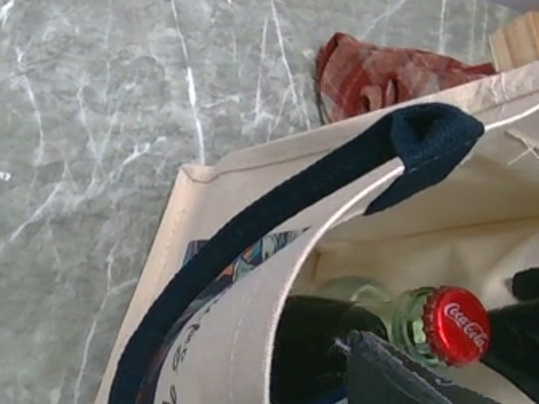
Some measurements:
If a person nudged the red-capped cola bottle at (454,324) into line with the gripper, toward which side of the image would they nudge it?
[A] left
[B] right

[A]

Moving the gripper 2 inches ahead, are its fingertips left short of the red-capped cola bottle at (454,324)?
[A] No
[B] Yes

[A]

